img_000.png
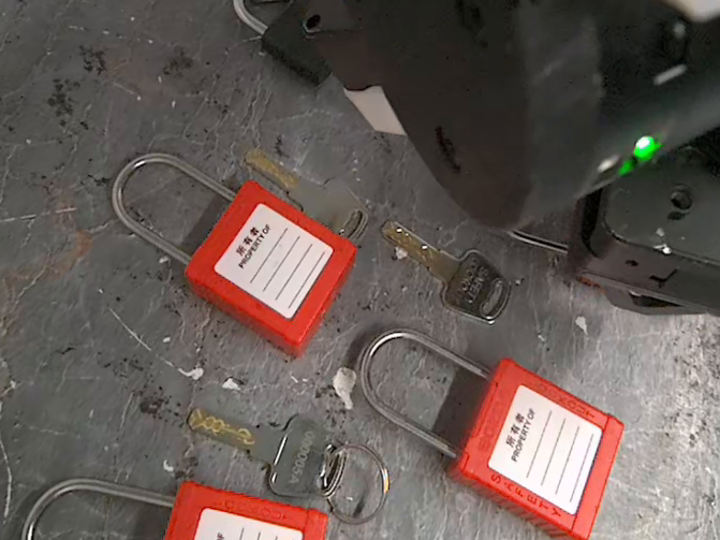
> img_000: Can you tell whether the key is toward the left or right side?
right
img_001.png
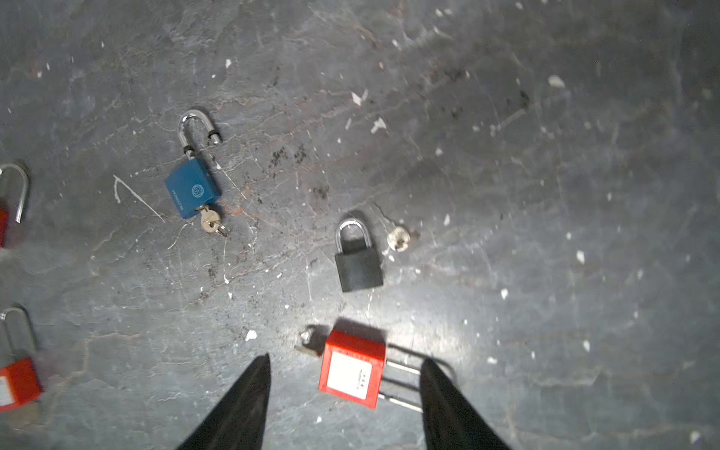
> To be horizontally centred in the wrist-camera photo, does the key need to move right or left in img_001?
right
